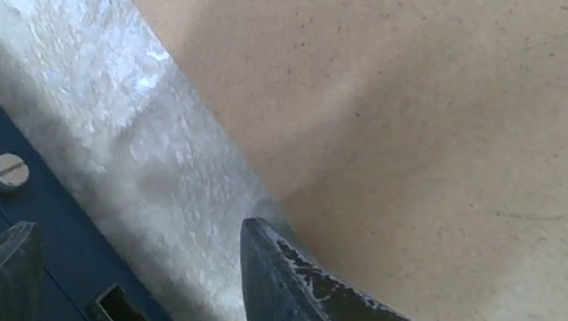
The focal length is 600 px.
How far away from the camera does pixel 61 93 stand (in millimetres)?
159

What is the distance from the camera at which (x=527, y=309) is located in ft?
0.439

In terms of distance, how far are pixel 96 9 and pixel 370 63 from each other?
0.228 ft

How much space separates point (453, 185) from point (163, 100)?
0.228 ft

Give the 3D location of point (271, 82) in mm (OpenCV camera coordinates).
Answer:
(-3, -17, 134)

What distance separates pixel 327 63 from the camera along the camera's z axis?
0.421ft

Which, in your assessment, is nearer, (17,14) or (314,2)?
(314,2)

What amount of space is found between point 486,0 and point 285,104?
4.5 cm

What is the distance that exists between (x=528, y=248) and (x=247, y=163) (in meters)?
0.061

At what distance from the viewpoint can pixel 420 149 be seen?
12.8cm

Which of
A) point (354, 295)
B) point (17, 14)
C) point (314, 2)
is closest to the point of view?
point (354, 295)

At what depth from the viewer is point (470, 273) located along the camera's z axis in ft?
0.444

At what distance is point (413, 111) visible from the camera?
12.6 centimetres

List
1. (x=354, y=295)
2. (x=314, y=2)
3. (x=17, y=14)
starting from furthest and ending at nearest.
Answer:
(x=17, y=14) > (x=314, y=2) > (x=354, y=295)

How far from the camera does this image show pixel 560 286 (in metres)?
0.129

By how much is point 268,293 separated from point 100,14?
81 millimetres

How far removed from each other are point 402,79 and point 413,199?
26mm

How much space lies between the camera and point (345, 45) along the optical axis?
0.411 ft

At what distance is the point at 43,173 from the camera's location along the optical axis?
0.167 meters

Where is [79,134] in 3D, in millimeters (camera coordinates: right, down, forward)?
(-58, -7, 162)

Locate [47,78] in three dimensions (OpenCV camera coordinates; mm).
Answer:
(-66, -23, 158)

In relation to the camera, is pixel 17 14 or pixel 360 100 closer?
pixel 360 100
